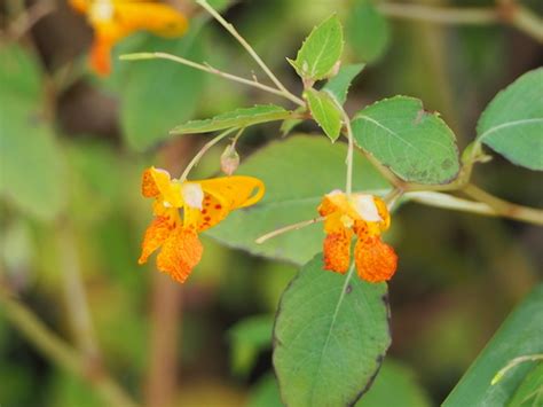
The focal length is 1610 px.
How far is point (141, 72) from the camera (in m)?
0.45
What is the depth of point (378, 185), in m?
0.38
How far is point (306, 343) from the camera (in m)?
0.34
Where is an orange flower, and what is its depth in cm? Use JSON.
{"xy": [193, 216], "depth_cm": 32.9}
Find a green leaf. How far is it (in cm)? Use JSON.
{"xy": [293, 195], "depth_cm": 38.1}
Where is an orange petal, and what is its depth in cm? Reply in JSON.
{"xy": [235, 190], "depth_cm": 34.7}
